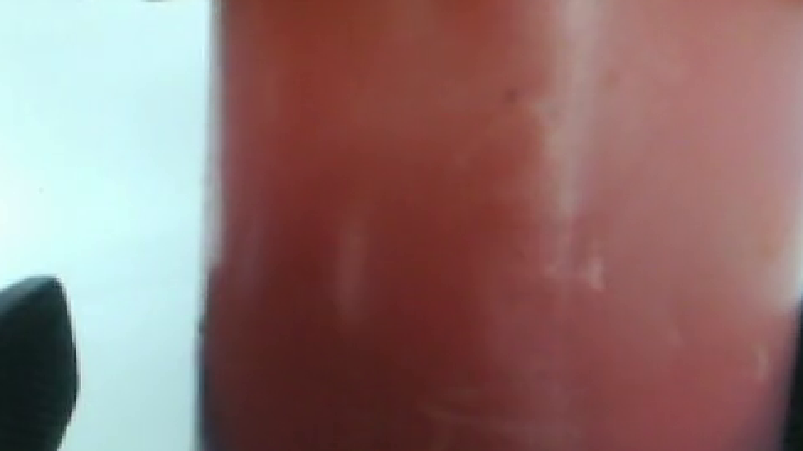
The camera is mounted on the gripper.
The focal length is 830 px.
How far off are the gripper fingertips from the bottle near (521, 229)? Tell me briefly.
Roughly 5.6cm.
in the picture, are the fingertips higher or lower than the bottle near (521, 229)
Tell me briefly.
The fingertips are lower in the picture.
